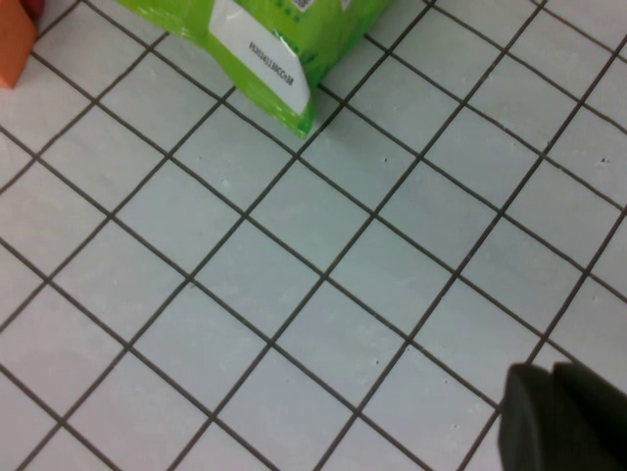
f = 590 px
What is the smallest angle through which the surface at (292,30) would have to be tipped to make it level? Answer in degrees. 12
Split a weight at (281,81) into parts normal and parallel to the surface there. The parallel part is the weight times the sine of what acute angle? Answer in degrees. 65
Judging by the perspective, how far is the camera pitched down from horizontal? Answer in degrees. 71
